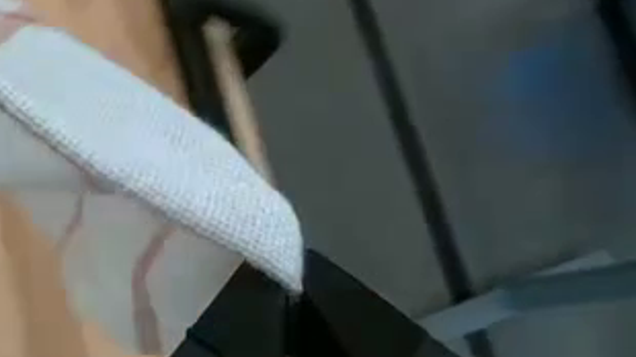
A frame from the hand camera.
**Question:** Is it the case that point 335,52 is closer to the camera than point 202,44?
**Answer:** Nope.

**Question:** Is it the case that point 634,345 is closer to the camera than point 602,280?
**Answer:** Nope.

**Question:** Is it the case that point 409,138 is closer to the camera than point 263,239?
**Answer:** Nope.

